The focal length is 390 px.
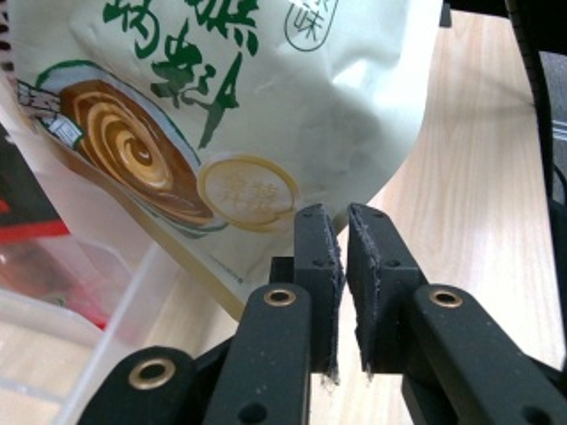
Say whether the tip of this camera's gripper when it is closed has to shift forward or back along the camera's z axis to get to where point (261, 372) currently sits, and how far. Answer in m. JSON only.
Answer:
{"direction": "back", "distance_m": 0.061}

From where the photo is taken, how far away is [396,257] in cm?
7.8

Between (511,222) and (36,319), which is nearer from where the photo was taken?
(36,319)

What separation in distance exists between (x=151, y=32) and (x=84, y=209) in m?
0.160

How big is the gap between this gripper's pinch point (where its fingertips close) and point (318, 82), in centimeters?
4.6

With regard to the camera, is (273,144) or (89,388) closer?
(273,144)

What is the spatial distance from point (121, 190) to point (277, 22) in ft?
0.305

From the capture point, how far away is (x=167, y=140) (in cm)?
14.4

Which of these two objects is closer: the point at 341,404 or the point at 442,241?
the point at 341,404

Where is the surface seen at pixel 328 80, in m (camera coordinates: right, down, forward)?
(0.012, -0.036, 0.104)

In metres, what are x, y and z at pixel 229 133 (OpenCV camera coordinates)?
(-0.019, -0.027, 0.135)

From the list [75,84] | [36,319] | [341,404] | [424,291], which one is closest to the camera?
[424,291]

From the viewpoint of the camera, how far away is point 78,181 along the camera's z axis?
0.865 feet

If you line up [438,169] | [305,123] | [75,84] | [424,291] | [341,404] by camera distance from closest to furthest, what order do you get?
[424,291]
[305,123]
[75,84]
[341,404]
[438,169]

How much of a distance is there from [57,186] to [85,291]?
0.121 m

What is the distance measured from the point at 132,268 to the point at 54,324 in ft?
0.151

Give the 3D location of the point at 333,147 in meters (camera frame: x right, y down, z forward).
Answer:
(0.015, -0.019, 0.111)

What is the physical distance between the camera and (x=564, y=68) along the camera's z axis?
1.494 meters

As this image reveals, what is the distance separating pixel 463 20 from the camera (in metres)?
0.382

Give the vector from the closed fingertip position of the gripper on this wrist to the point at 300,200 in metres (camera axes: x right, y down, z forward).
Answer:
(-0.010, -0.011, 0.017)

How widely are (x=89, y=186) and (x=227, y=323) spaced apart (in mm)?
136

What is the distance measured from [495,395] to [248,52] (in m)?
0.111

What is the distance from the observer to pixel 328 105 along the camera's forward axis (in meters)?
0.105

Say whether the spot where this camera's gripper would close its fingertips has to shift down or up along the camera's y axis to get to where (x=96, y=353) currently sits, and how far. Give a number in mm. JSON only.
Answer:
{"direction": "down", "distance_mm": 46}

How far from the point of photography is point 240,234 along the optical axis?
0.151 m

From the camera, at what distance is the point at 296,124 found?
4.64 inches

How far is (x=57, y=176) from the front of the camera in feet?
0.874
